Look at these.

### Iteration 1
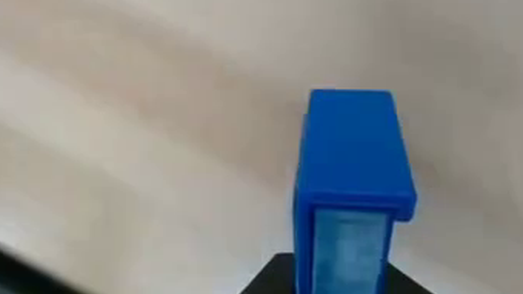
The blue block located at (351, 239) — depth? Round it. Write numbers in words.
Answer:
seven centimetres

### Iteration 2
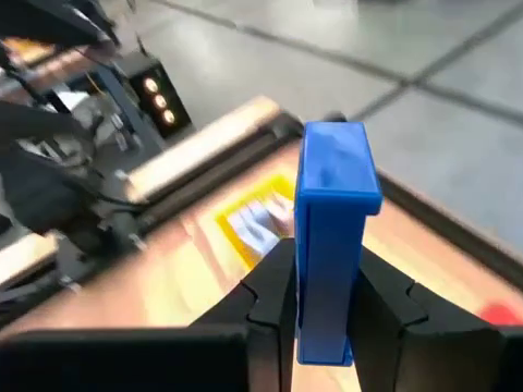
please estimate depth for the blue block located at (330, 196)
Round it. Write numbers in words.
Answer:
seven centimetres
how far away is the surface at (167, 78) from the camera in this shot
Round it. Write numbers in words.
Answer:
two hundred forty centimetres

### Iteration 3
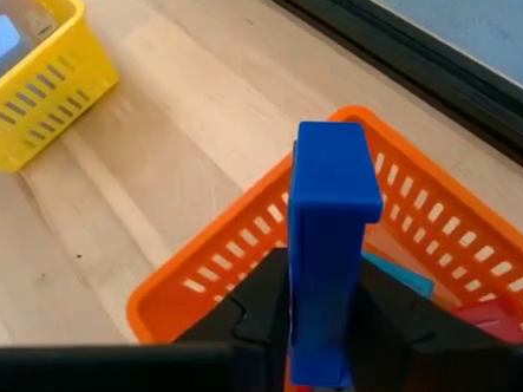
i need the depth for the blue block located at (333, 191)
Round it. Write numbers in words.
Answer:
seven centimetres
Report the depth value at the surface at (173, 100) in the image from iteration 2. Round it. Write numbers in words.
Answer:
two hundred forty-eight centimetres
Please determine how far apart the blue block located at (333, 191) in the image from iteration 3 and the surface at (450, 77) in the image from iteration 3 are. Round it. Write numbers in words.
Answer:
fifteen centimetres
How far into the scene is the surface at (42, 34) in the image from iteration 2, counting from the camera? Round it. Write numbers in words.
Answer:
twenty centimetres
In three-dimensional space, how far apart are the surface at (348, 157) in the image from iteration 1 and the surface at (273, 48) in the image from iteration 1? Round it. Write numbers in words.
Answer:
six centimetres
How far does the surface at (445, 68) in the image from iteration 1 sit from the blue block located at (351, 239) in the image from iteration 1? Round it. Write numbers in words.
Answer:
six centimetres
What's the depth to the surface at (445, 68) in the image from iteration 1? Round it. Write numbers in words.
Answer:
twelve centimetres
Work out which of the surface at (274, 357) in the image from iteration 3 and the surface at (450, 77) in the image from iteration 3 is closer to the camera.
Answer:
the surface at (274, 357) in the image from iteration 3
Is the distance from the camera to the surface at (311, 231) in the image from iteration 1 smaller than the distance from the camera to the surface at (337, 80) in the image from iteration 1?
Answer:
yes
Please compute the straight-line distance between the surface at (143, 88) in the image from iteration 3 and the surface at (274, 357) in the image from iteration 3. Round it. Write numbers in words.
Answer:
twenty-one centimetres
